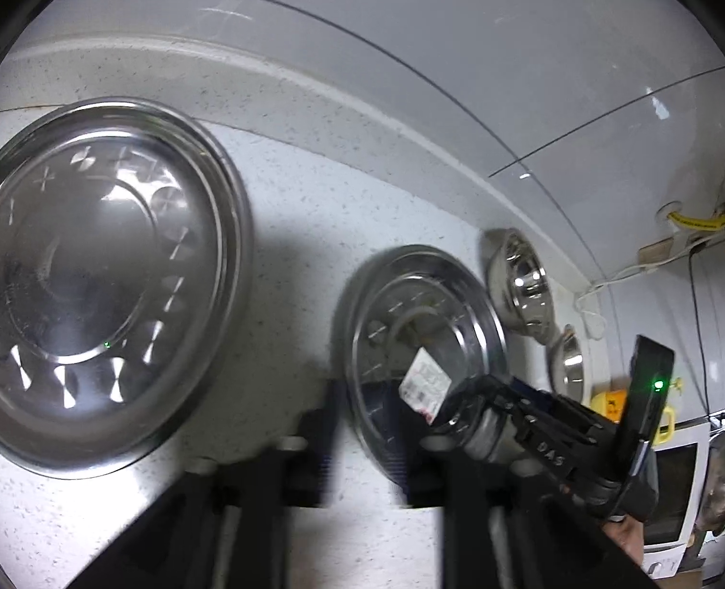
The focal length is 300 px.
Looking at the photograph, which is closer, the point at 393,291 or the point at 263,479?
the point at 263,479

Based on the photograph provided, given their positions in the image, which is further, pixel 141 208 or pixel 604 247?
pixel 604 247

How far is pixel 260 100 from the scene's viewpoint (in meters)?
0.135

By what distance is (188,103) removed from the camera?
0.122 m

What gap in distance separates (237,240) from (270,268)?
0.023 meters

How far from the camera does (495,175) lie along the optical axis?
226 mm

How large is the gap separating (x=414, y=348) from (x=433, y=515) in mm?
120

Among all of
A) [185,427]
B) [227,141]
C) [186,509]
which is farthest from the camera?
[227,141]

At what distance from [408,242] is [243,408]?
0.157 meters

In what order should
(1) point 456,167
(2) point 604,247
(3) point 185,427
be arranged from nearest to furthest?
(3) point 185,427 < (1) point 456,167 < (2) point 604,247

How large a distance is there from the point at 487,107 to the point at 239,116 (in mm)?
160

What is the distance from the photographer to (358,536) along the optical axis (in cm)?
12.3

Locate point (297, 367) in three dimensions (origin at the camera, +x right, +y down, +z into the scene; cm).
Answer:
(-3.1, 3.5, 13.7)

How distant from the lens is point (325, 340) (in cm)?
15.0

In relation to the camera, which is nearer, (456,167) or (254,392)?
(254,392)

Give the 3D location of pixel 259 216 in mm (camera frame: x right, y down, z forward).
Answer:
(-55, -42, 146)

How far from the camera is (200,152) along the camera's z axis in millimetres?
126

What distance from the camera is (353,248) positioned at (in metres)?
0.179

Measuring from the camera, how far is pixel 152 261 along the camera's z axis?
107mm

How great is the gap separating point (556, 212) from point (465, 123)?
17.8 cm

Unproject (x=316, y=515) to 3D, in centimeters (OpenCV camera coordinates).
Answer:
(-2.3, 10.9, 11.6)

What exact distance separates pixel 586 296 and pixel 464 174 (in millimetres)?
531

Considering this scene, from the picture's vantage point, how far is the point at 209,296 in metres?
0.120
